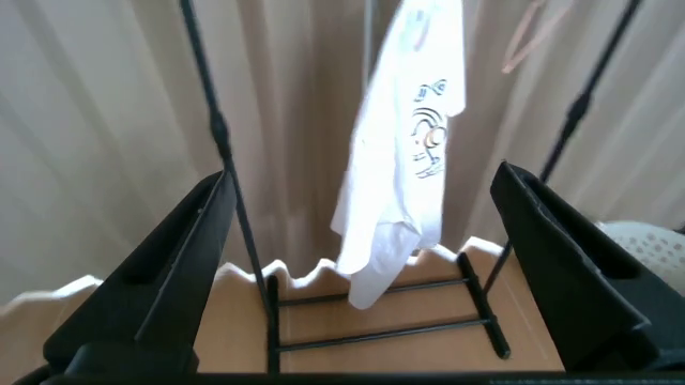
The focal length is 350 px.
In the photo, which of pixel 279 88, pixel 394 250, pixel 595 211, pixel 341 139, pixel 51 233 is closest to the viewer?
pixel 394 250

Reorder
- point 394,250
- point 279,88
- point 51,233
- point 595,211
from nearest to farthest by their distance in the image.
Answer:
1. point 394,250
2. point 279,88
3. point 51,233
4. point 595,211

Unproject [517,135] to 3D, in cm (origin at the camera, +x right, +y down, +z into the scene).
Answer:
(55.6, -17.3, 107.9)

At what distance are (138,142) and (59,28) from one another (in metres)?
0.288

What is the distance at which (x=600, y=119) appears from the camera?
3.354ft

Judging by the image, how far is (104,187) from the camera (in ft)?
3.248

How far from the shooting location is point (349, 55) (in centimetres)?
78.1

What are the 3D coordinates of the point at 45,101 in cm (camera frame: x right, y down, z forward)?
(-66.1, -20.3, 78.5)

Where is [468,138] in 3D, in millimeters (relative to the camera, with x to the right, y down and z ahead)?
(388, -157, 1042)

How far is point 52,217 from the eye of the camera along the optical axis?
1.050 metres

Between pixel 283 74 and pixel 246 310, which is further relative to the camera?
pixel 246 310

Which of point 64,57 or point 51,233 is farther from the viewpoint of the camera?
point 51,233

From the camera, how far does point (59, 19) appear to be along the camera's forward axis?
0.671 m

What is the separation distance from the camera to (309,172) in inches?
40.48

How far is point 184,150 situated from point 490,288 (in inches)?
42.37

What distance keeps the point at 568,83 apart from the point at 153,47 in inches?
39.74

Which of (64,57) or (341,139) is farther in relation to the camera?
(341,139)

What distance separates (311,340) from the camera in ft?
3.946

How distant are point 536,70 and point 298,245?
2.849 feet

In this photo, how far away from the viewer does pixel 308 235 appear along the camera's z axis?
4.004 ft

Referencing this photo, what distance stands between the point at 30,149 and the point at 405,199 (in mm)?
938

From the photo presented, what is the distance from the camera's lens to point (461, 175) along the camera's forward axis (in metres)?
1.143

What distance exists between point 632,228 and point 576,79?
23.41 inches
